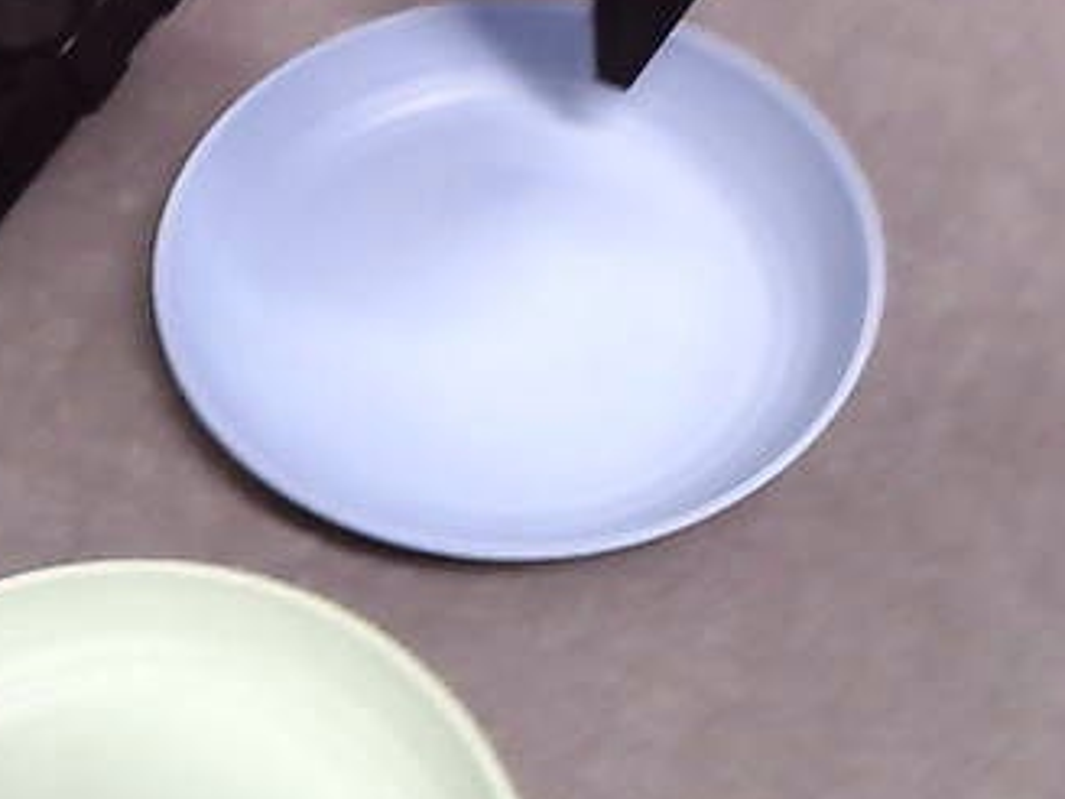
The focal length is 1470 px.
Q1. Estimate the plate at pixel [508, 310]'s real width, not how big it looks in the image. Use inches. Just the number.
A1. 8.0

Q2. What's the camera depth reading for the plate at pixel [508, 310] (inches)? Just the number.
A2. 16.9

